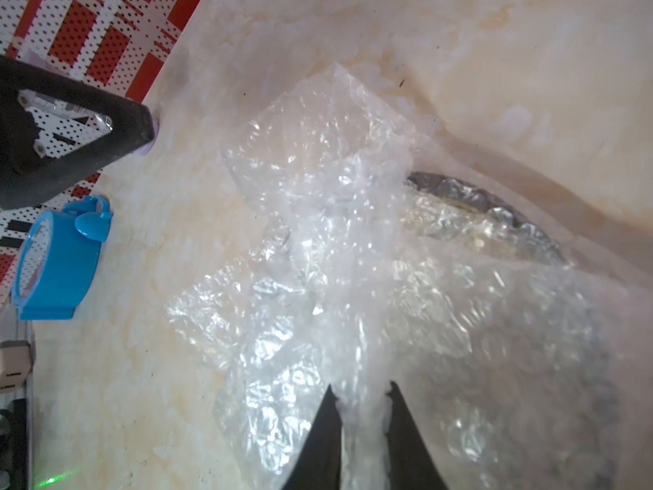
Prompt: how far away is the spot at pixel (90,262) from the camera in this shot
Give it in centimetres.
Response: 34.4 centimeters

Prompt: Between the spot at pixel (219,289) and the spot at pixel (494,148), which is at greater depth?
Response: the spot at pixel (219,289)

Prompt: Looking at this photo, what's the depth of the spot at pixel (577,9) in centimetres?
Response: 10.8 centimeters

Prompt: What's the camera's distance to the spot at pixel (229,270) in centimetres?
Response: 20.5 centimeters

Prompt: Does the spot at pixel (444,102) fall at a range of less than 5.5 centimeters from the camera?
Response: no

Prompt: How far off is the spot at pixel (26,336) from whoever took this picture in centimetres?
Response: 43.8 centimeters

